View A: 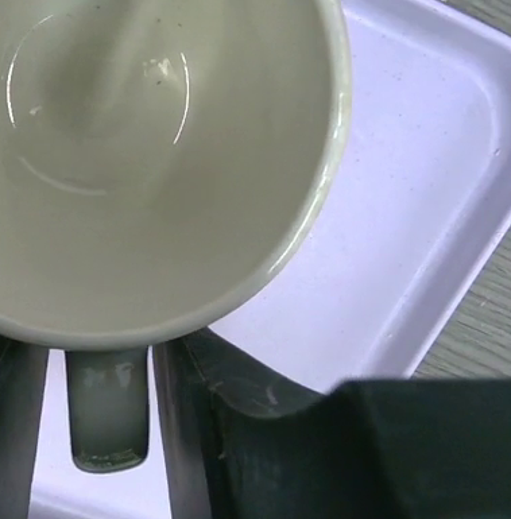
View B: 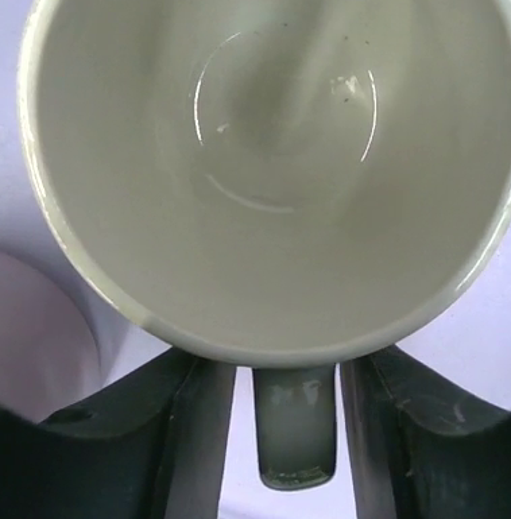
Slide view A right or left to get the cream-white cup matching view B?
right
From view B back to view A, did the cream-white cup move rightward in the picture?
no
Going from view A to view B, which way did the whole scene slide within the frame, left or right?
right
